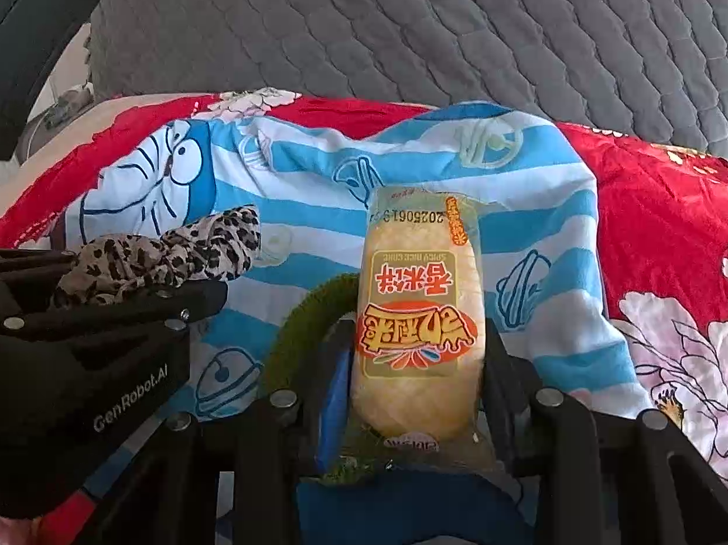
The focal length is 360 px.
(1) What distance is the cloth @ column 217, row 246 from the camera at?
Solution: approximately 13.7 cm
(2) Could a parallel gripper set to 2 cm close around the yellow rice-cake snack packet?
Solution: no
